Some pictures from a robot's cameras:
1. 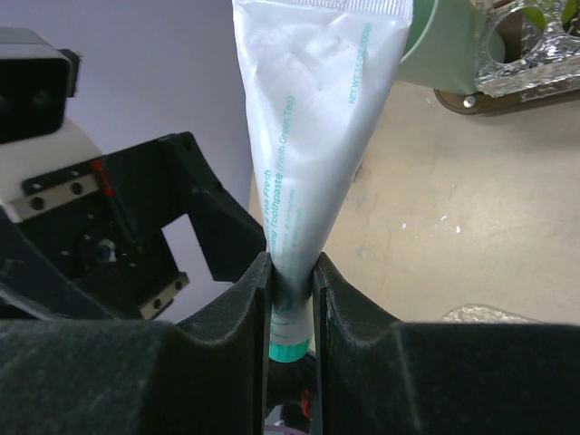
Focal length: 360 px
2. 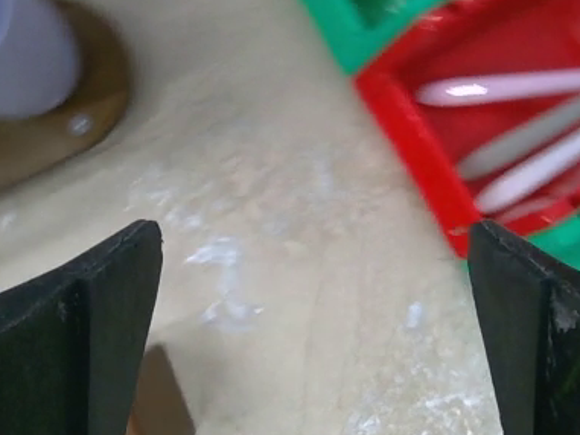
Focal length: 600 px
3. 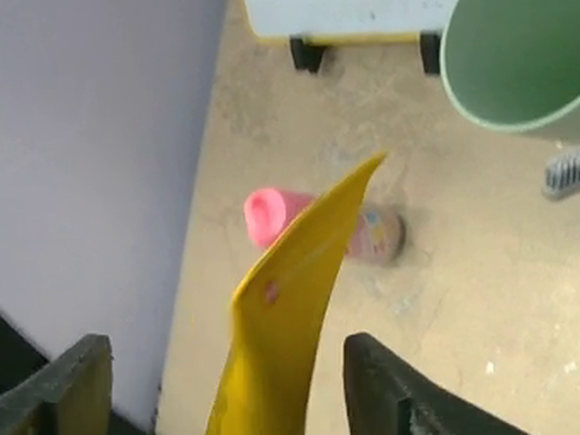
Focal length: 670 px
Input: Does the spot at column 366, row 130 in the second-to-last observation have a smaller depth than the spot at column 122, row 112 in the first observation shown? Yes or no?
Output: Yes
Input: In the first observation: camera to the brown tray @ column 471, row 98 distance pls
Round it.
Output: 35 cm
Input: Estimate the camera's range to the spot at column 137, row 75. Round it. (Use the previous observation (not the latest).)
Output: 38 cm
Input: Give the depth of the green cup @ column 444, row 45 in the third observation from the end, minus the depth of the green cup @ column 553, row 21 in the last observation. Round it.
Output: -8 cm
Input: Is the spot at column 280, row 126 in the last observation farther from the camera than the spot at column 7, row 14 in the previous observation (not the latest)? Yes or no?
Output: Yes
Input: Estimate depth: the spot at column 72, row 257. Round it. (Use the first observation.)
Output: 17 cm
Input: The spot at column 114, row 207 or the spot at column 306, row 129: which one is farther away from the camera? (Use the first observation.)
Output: The spot at column 114, row 207
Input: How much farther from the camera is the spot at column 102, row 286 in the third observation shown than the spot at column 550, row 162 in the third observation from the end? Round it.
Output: 44 cm
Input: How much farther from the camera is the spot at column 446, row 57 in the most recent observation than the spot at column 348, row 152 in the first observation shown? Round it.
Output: 22 cm
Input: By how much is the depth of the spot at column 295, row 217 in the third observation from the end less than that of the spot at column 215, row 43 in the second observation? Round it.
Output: 26 cm
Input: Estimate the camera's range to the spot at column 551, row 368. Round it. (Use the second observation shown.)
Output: 10 cm
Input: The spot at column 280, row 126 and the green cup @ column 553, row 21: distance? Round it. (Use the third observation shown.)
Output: 35 cm
